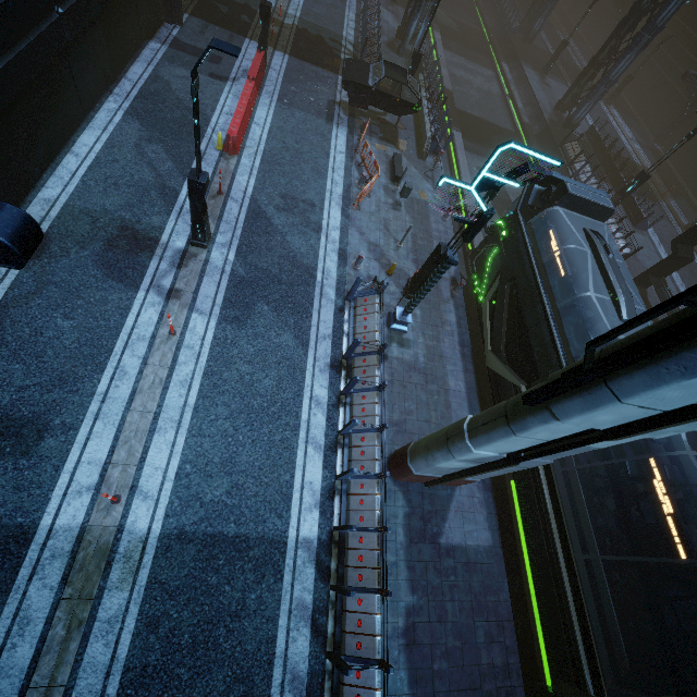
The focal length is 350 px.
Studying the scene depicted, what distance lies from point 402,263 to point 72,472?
12054mm

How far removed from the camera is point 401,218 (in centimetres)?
1530

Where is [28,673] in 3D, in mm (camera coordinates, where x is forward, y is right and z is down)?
(6109, -5603, 5699)

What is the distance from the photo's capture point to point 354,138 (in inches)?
670

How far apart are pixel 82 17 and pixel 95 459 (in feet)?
43.2

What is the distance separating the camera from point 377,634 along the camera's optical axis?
7.34 m

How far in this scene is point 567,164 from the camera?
23.5 metres

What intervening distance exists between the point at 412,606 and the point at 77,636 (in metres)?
6.92

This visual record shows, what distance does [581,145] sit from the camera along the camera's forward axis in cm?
2623

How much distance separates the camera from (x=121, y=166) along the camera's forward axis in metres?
11.8

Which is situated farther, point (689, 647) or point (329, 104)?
point (329, 104)

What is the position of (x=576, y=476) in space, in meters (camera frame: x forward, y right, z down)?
(8.52, 5.58, 3.13)

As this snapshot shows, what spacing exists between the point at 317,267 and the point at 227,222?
3460 millimetres

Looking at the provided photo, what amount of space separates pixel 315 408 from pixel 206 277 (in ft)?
17.6

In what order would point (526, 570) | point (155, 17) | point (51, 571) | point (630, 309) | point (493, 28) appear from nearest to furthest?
point (51, 571) < point (630, 309) < point (526, 570) < point (155, 17) < point (493, 28)

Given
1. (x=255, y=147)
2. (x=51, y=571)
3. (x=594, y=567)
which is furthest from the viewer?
(x=255, y=147)

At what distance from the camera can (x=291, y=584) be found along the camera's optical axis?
7.89 m

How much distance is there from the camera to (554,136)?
25.4 m

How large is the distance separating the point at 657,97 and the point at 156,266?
4796cm

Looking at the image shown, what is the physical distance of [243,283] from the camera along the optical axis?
1117 cm

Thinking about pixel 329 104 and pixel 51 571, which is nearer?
pixel 51 571

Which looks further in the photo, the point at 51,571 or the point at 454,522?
the point at 454,522

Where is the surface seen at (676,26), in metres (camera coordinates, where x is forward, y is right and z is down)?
(33.06, 31.15, -30.53)
